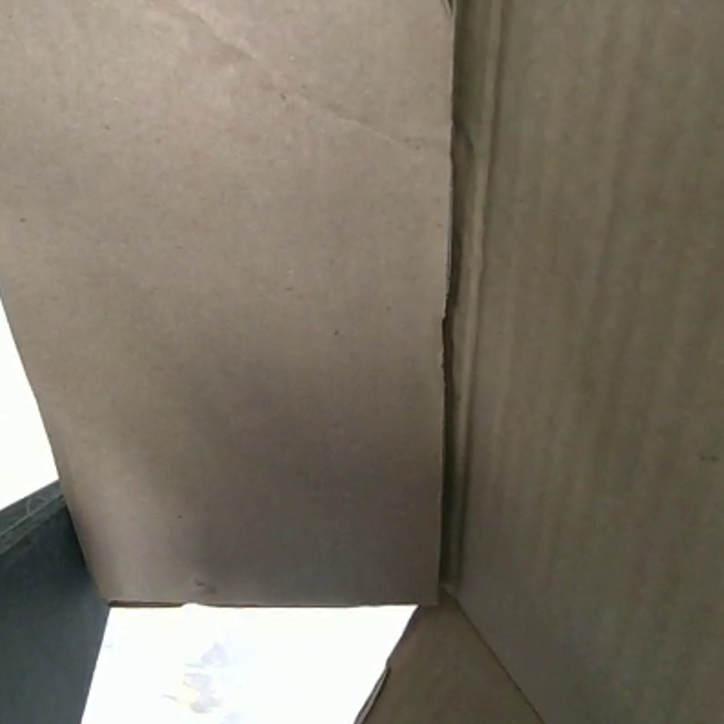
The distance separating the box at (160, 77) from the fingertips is 0.092 metres.
